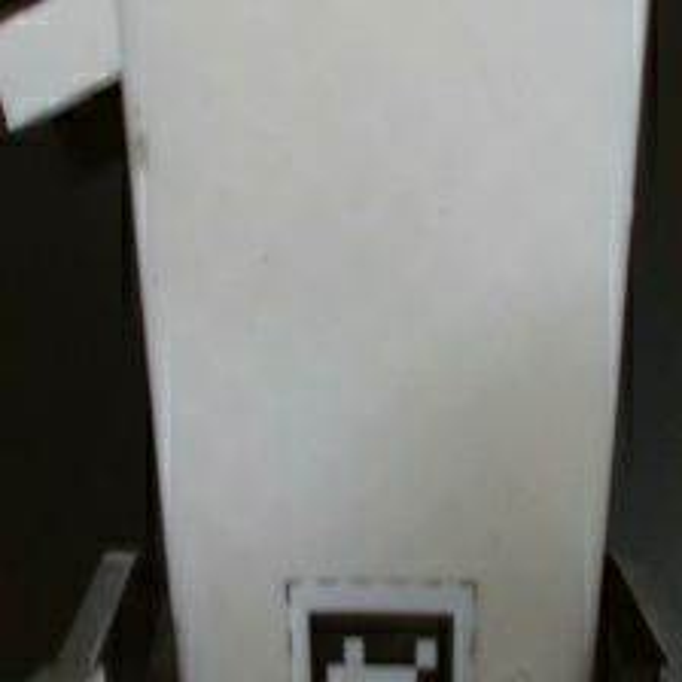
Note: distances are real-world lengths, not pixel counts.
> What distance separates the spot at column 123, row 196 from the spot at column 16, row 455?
9.5 centimeters.
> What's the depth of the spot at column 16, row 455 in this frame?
24.0 centimeters.
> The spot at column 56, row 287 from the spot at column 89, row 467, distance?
5.4 centimeters.
